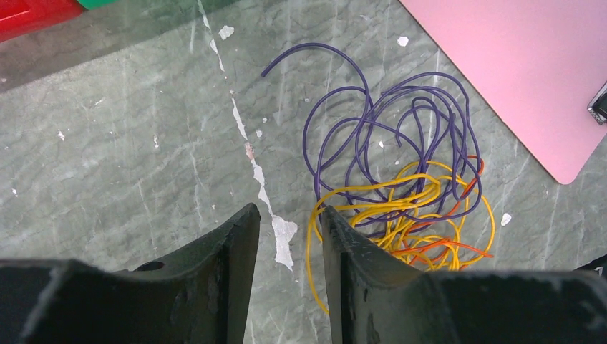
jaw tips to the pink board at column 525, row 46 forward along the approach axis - 13.2cm.
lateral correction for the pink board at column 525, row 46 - 16.7cm to the right.
